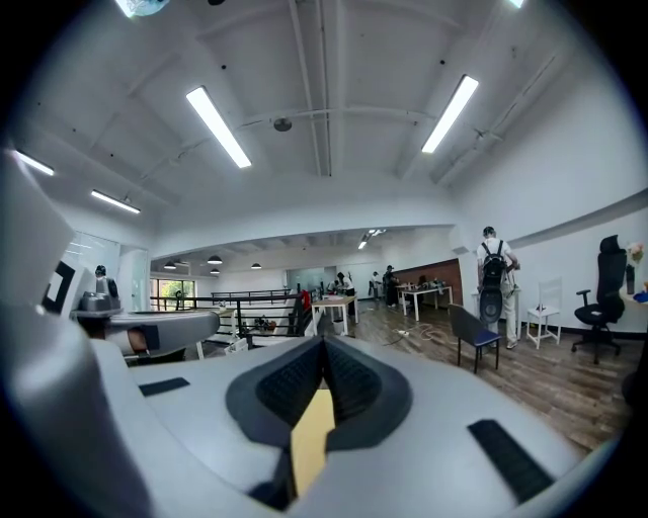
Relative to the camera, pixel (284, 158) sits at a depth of 278.9 centimetres.
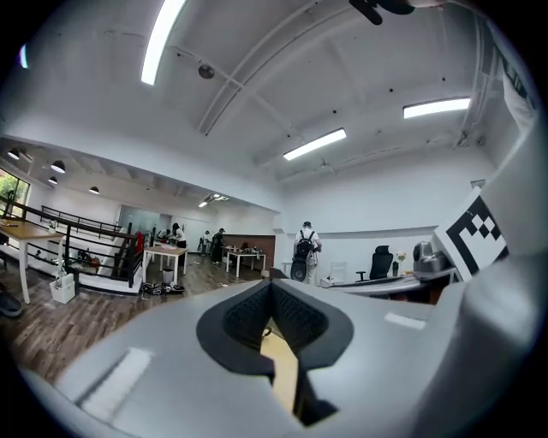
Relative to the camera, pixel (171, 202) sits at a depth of 536.3 centimetres.
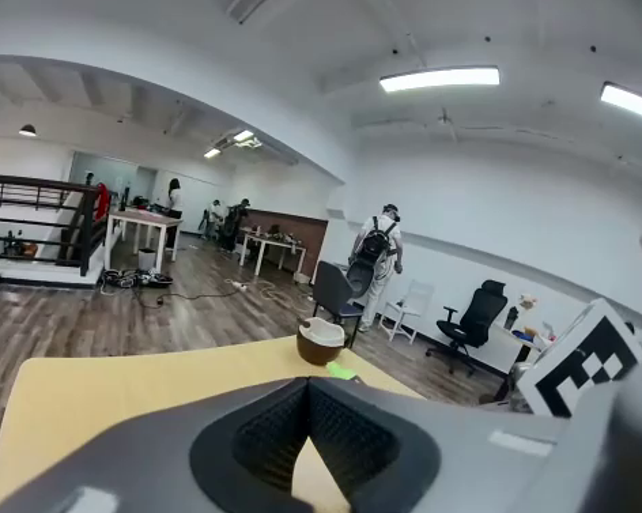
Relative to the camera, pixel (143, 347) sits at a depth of 109.2 centimetres.
